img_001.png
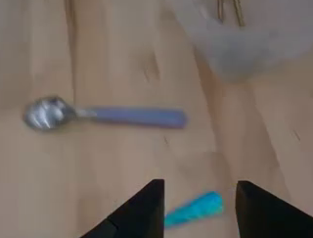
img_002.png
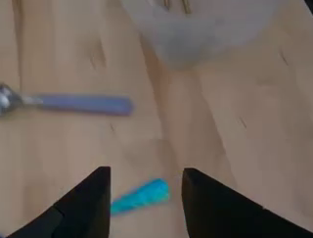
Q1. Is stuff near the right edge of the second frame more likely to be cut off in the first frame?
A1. Yes.

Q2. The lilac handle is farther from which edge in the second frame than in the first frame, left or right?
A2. Right.

